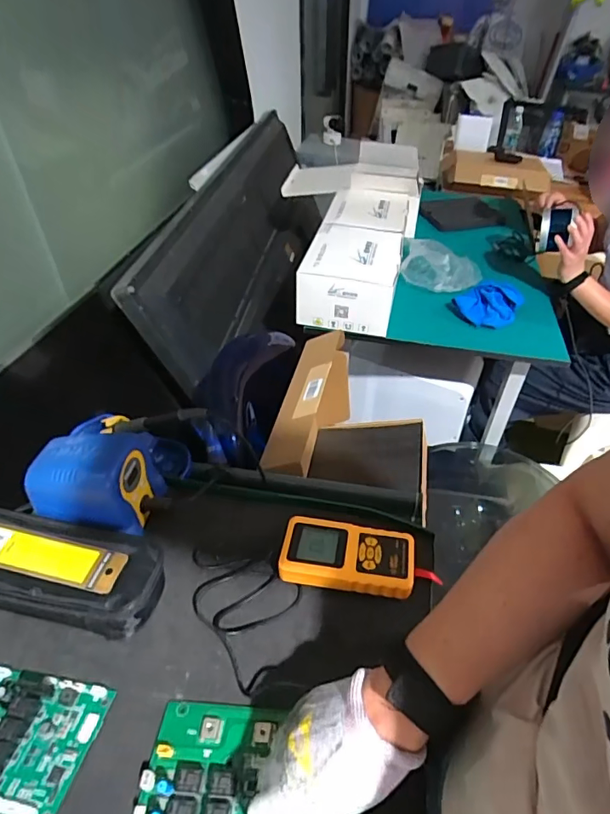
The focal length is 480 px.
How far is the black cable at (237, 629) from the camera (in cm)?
50.3
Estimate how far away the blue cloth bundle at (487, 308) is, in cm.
117.5
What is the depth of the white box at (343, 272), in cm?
111.3
